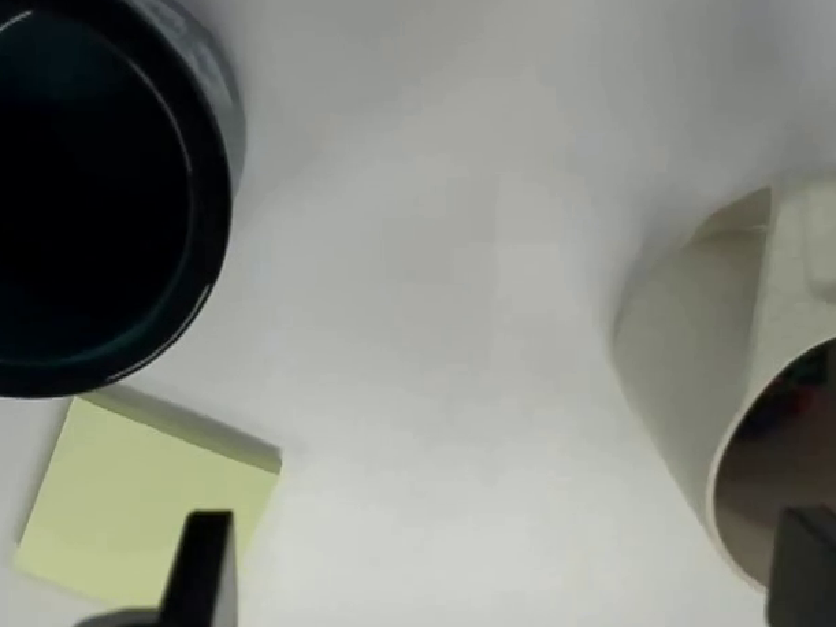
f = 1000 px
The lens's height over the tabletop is 0.316m.
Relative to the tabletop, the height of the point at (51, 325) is 0.082m.
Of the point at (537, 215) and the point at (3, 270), the point at (537, 215) is lower.
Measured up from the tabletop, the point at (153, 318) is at 0.095m.
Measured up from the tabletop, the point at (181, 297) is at 0.095m.
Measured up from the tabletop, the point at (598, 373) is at 0.000m.
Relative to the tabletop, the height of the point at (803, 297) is 0.093m.
